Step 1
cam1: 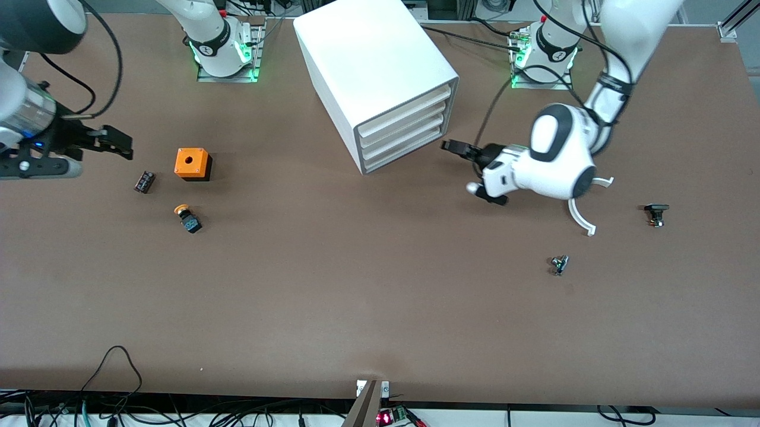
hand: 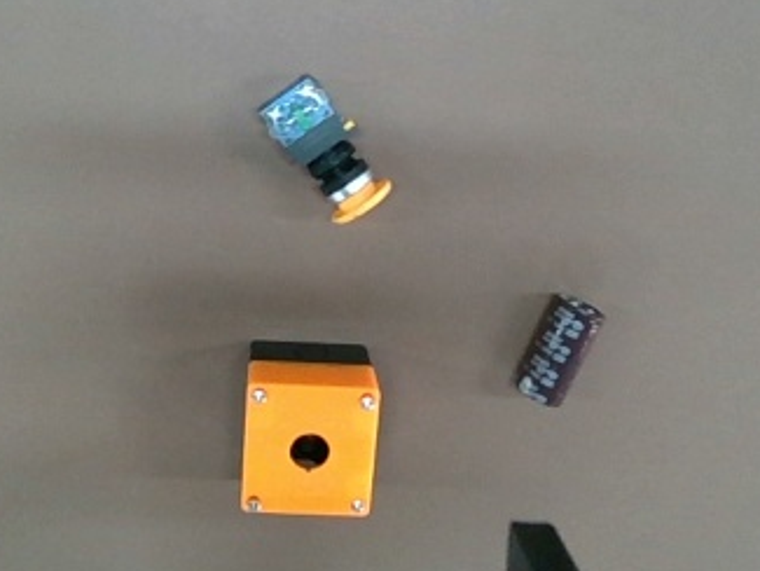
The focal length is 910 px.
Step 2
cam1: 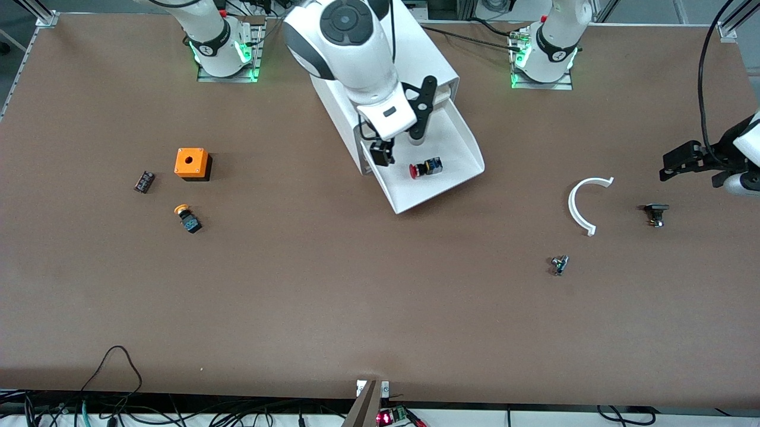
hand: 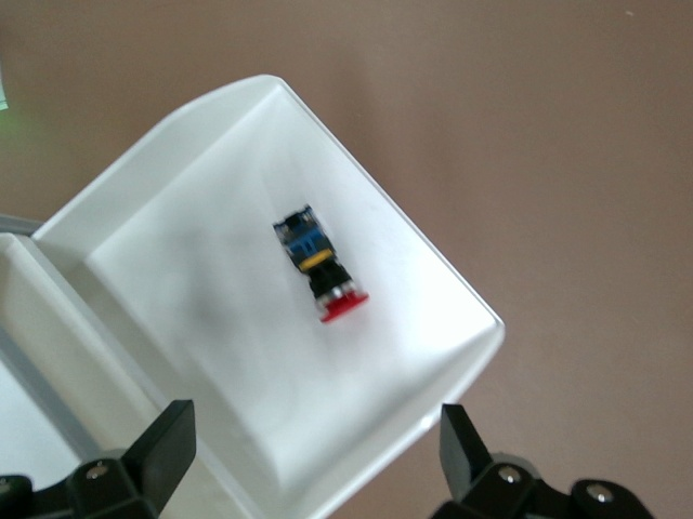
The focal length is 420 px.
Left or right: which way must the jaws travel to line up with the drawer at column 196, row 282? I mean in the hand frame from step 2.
Left.
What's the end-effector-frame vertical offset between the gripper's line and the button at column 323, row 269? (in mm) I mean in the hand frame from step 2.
Up: 40 mm.
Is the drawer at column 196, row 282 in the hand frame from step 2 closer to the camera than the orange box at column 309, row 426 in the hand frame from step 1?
Yes.
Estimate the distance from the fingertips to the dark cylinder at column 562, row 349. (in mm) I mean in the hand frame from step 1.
397 mm.
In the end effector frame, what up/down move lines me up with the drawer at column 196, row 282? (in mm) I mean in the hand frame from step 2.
Up: 24 mm.
